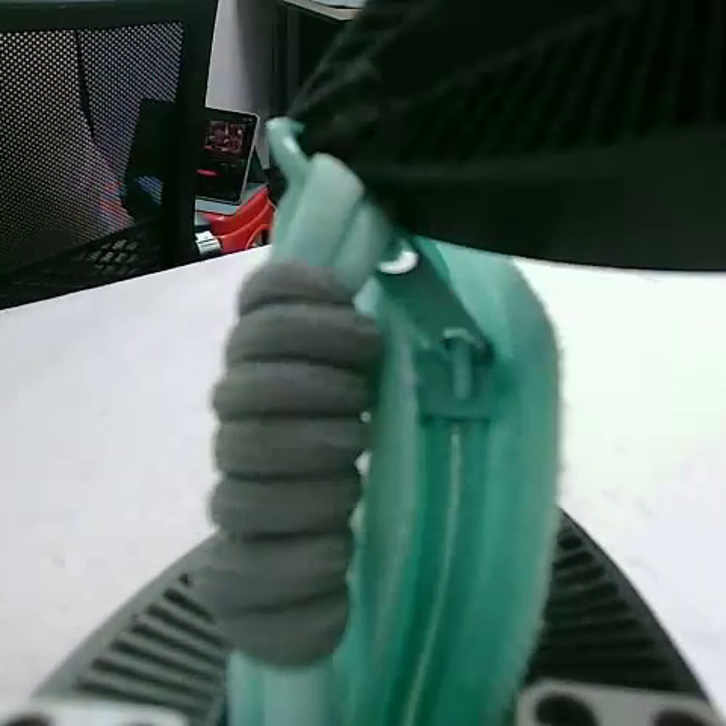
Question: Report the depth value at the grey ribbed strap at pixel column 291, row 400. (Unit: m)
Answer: About 0.069 metres.

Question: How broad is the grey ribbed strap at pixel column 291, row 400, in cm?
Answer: Close to 1.5 centimetres.

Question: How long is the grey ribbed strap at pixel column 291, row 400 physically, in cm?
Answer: 4.1 centimetres end to end.

